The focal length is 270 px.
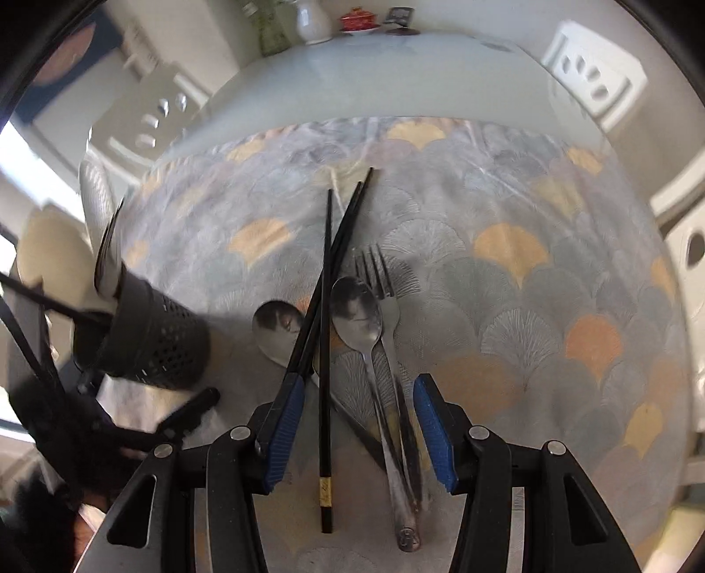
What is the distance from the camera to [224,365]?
181mm

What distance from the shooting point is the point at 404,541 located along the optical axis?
0.12 meters

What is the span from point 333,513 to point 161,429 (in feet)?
0.40

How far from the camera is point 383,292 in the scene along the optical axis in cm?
17.8

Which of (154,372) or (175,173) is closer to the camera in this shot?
(154,372)

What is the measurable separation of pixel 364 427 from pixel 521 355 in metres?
0.11

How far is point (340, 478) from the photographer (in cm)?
14.3

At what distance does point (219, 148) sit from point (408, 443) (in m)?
0.40

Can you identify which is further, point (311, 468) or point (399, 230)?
point (399, 230)

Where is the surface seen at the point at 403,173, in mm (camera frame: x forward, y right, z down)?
(210, 43, -120)

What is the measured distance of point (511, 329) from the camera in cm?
15.5

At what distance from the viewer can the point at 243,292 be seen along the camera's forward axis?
0.647 feet

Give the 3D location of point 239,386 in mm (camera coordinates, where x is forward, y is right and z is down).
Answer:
(173, -81, 52)

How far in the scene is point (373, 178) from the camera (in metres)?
0.21

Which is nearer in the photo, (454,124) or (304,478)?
(304,478)

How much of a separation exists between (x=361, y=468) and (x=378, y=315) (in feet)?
0.32

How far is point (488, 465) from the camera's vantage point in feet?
0.20
